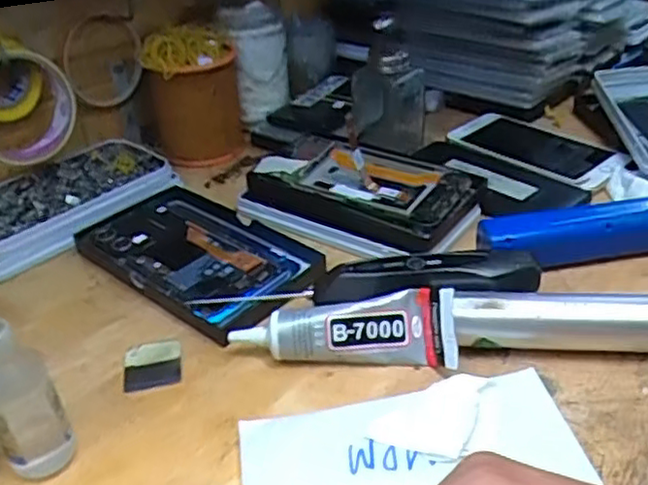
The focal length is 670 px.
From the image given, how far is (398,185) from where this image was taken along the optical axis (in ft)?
1.705

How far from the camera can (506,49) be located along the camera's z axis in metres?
0.687

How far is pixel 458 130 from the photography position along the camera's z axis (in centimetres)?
66.6

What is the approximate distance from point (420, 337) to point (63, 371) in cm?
22.5

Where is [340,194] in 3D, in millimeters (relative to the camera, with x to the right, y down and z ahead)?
(12, -37, 517)

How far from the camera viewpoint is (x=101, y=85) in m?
0.620

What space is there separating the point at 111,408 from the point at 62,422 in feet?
0.140

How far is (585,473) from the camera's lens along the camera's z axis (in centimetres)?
33.2

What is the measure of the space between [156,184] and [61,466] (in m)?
0.281

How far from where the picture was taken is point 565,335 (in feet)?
1.291

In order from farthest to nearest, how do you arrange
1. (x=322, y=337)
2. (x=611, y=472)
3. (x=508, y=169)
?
(x=508, y=169), (x=322, y=337), (x=611, y=472)

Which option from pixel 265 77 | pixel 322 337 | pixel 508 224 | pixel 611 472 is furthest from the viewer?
pixel 265 77

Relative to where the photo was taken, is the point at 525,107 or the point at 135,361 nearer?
the point at 135,361

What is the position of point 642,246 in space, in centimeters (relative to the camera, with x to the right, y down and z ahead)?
(22.9, 0.3, 47.9)

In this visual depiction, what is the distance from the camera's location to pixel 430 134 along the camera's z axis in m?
0.671

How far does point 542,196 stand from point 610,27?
284mm

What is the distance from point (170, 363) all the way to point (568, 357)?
243 millimetres

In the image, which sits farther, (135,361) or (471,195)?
(471,195)

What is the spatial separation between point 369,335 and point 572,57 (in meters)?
0.479

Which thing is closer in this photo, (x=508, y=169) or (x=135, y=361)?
(x=135, y=361)

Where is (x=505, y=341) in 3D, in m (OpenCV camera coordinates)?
(0.109, 0.060, 0.401)

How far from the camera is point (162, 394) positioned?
0.399 m

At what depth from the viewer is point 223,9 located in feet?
2.132
